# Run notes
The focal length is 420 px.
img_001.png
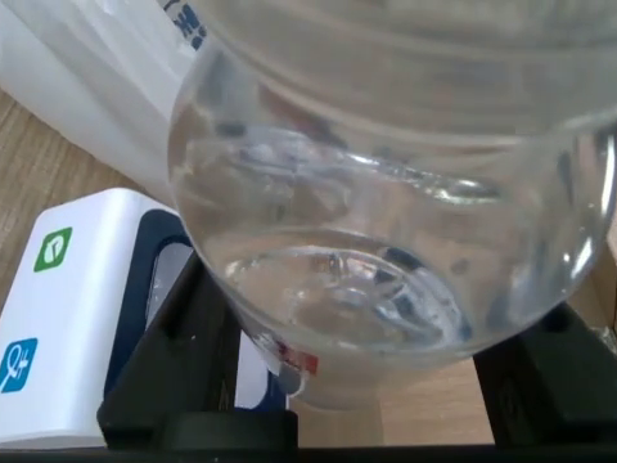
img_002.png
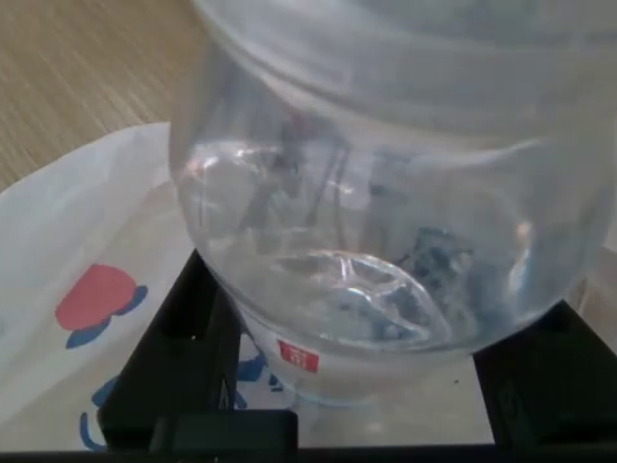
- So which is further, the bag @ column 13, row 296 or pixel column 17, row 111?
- Pixel column 17, row 111
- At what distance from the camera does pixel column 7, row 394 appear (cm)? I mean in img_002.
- 16.1 centimetres
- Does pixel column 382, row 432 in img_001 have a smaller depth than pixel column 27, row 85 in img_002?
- No
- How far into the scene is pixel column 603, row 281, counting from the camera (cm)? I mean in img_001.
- 25.8 centimetres
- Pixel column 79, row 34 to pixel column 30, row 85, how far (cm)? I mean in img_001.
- 3.3 centimetres
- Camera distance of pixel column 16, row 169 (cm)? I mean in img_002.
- 20.4 centimetres
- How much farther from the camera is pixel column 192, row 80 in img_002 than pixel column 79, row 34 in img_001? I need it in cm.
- 4.1 centimetres
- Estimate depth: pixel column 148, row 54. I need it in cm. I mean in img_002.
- 23.9 centimetres
